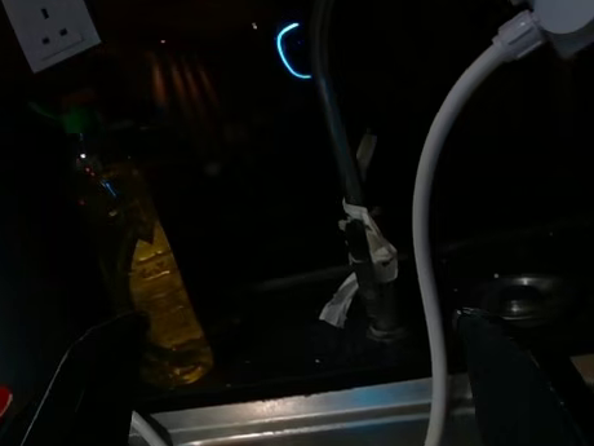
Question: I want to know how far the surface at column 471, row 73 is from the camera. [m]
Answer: Its depth is about 0.283m.

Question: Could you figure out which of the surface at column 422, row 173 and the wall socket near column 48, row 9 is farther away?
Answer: Farther: the wall socket near column 48, row 9

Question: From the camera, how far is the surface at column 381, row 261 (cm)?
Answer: Approximately 38.0cm.

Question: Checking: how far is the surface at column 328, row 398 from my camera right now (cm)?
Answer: 41.2cm, roughly.

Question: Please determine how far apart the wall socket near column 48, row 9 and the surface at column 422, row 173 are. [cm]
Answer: It comes to 37.6cm.

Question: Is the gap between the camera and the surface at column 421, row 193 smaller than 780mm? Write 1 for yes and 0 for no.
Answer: 1

